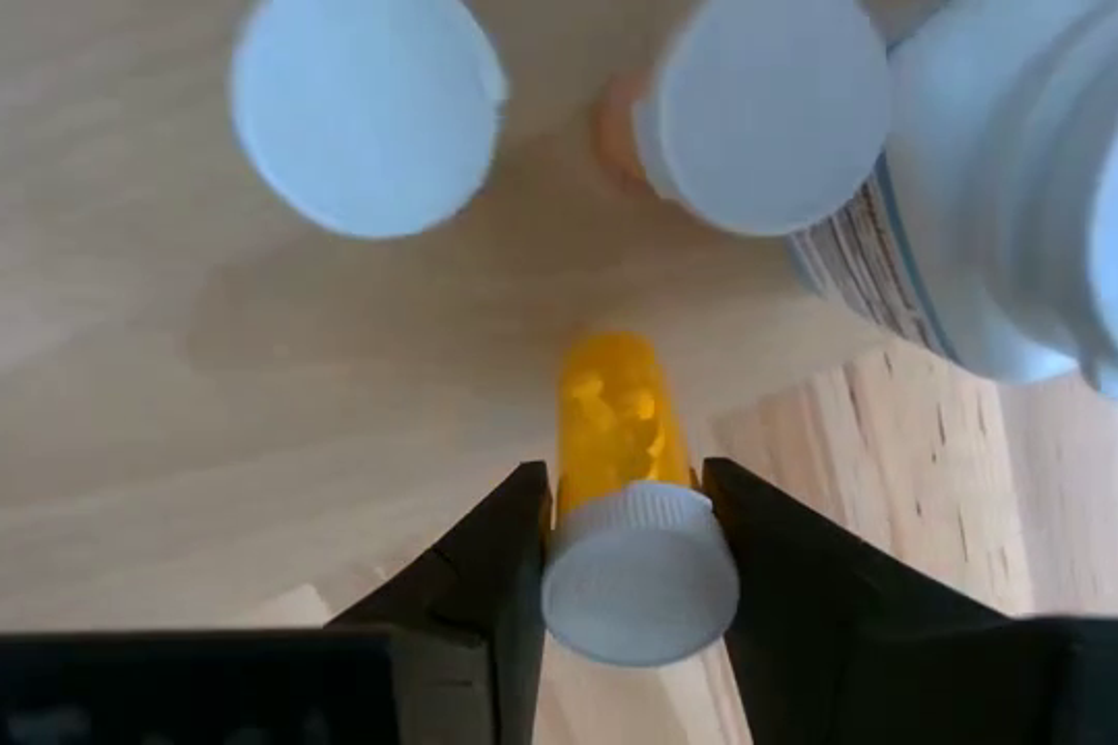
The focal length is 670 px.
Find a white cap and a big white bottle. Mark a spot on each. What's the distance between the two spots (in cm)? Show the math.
White cap: pixel (640, 586), depth ~ 8.1 cm
Big white bottle: pixel (1052, 187), depth ~ 6.1 cm
Offset in the image plane ~ 5.6 cm
Depth offset = 8.1 - 6.1 = 2.0 cm
Distance = sqrt(offset in the image plane**2 + depth offset**2) = sqrt(5.6**2 + 2.0**2) = 5.9 cm
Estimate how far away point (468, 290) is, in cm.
13.1
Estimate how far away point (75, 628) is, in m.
0.15
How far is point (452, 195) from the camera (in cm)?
7.1
